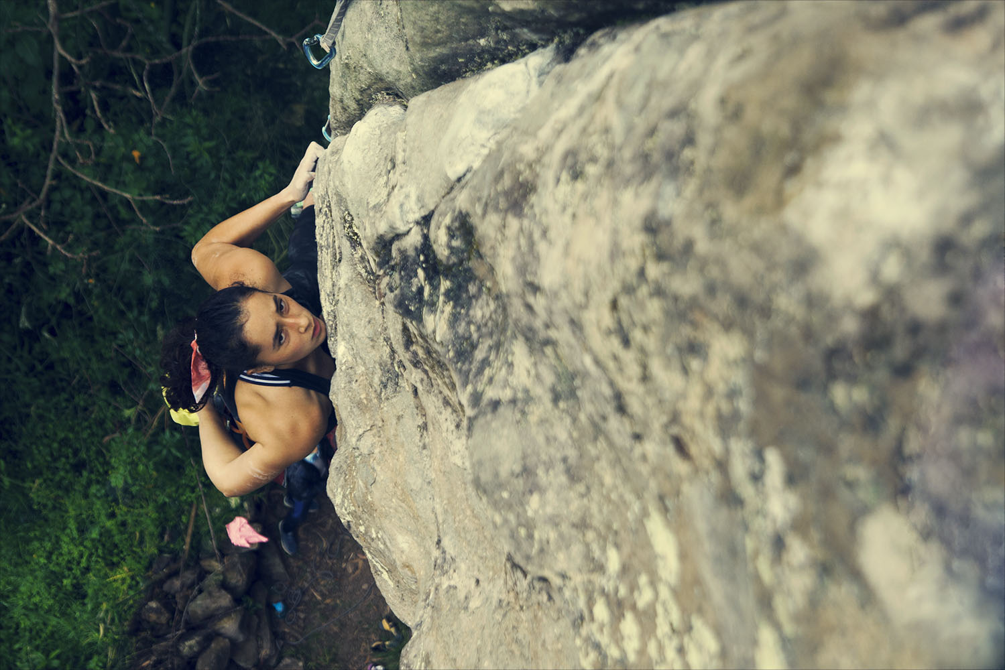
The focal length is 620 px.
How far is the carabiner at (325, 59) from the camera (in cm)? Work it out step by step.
Opposite edges: (304, 39), (330, 61)
True size ≈ 13.6 cm
Size in the image = √((330 - 304)² + (61 - 39)²) = 34 px
Depth = focal length × true size / size in the image = 620 × 13.6 / 34 = 248.0 cm
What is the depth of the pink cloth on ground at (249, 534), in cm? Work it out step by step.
Opposite edges: (235, 516), (265, 542)
True size ≈ 22.4 cm
Size in the image = √((265 - 235)² + (542 - 516)²) = 40 px
Depth = focal length × true size / size in the image = 620 × 22.4 / 40 = 347.2 cm
